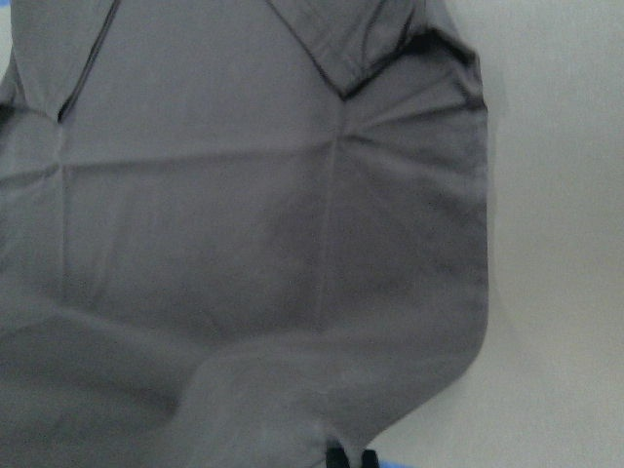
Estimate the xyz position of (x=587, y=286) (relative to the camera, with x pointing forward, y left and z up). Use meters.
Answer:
(0.282, -0.172, -0.034)

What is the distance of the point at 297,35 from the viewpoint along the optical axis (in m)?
0.349

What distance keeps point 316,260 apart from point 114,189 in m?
0.210

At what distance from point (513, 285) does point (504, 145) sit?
0.304 ft

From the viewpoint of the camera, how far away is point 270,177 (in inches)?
13.97

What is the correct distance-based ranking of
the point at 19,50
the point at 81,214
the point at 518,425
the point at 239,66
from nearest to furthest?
the point at 518,425 → the point at 239,66 → the point at 81,214 → the point at 19,50

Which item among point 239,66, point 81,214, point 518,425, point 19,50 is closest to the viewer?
point 518,425

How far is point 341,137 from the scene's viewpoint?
335 millimetres

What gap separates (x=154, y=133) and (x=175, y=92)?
0.041 meters

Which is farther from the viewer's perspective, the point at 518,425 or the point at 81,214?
the point at 81,214

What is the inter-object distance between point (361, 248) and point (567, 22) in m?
0.198

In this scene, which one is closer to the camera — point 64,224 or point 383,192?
point 383,192

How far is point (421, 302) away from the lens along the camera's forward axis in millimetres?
317

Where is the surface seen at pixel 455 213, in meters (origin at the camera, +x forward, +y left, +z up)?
(0.311, -0.098, 0.013)

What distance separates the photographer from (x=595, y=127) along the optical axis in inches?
11.08

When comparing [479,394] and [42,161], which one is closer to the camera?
[479,394]

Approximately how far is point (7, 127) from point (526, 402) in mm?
548

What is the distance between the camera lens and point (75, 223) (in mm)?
434

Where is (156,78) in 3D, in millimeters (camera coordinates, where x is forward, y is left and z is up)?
(404, 141, 138)

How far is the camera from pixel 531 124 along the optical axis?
0.965 ft

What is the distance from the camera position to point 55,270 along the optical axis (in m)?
0.442

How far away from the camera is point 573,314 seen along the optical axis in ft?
0.935

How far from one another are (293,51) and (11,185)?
1.111 ft
